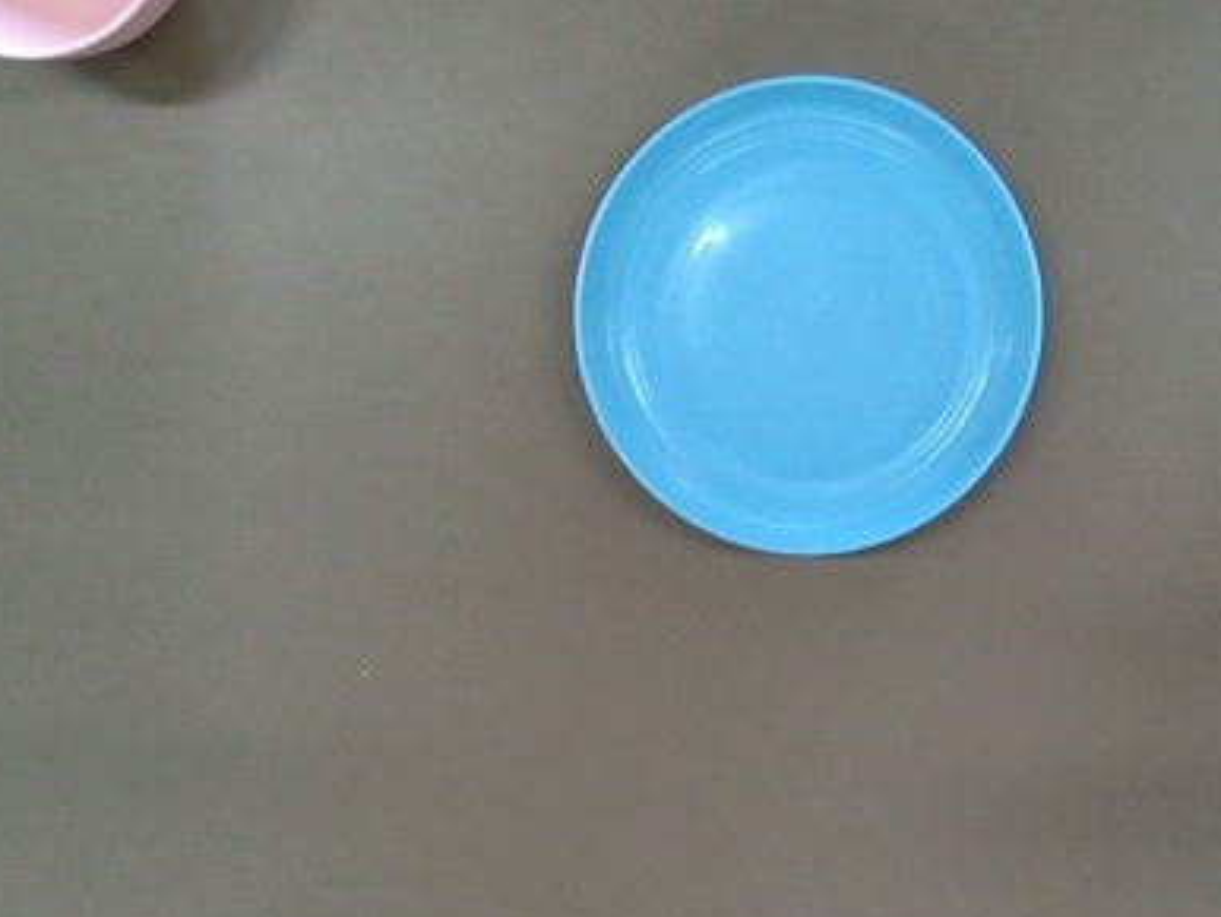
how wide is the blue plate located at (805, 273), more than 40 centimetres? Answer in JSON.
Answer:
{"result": false}
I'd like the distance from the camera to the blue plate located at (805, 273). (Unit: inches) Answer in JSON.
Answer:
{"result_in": 21.0}
